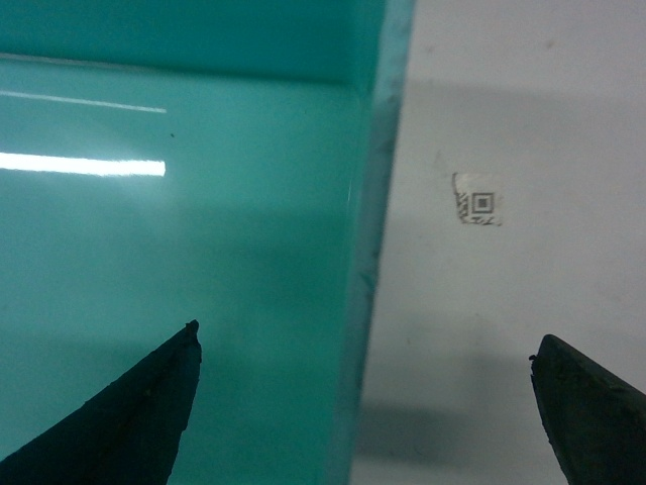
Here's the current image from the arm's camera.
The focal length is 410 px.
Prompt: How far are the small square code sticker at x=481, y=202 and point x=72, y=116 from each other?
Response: about 16.3 cm

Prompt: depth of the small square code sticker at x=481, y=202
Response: about 15.1 cm

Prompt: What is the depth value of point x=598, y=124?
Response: about 14.5 cm

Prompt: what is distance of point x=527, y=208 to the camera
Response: about 14.9 cm

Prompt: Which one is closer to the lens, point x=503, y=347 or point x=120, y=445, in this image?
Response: point x=120, y=445

